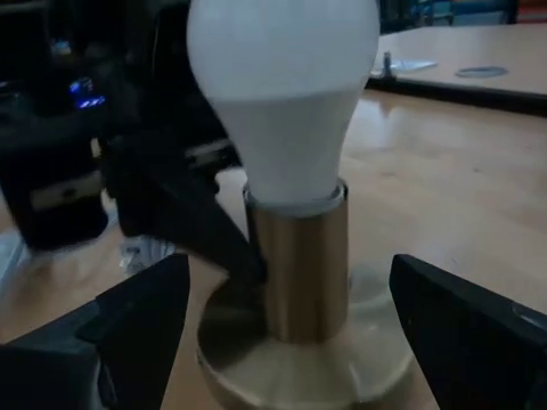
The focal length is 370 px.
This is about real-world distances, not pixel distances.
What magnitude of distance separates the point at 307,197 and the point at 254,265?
0.116ft

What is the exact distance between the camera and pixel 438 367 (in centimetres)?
8.5

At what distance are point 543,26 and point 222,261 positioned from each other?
3.837 ft

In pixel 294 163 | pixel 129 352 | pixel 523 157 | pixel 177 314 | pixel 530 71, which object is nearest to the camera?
pixel 129 352

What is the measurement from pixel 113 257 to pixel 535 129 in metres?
0.416

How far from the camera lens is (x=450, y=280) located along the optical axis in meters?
0.088

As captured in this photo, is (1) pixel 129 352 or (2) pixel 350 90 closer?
(1) pixel 129 352

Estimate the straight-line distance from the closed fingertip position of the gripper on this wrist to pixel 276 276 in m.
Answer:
0.035

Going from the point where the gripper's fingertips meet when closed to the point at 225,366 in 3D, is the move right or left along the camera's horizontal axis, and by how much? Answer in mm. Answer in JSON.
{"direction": "left", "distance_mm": 25}

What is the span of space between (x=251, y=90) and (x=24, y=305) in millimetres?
213

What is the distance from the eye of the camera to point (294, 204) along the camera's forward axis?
0.131 metres

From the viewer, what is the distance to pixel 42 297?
22.7 cm

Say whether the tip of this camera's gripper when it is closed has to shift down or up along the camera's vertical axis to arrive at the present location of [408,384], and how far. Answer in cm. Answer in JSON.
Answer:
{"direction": "down", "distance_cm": 5.3}

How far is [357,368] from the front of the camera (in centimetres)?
14.7

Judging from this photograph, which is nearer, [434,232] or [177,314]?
[177,314]

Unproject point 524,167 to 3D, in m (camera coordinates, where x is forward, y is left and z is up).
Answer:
(0.314, -0.206, 0.030)

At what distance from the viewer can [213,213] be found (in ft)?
0.500

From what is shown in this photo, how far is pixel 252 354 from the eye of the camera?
6.11 inches

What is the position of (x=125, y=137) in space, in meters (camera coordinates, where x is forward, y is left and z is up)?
(0.158, 0.064, 0.030)

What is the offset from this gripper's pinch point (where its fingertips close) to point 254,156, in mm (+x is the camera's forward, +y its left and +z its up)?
(13, 11, 35)

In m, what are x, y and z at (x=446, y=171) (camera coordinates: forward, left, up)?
(0.323, -0.146, 0.029)

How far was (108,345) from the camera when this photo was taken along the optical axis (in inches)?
2.40

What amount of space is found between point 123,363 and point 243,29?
0.087 metres

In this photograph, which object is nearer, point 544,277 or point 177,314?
point 177,314

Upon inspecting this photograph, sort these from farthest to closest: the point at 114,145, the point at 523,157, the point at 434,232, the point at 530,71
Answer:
the point at 530,71 → the point at 523,157 → the point at 434,232 → the point at 114,145

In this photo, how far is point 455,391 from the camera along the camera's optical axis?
7.9 centimetres
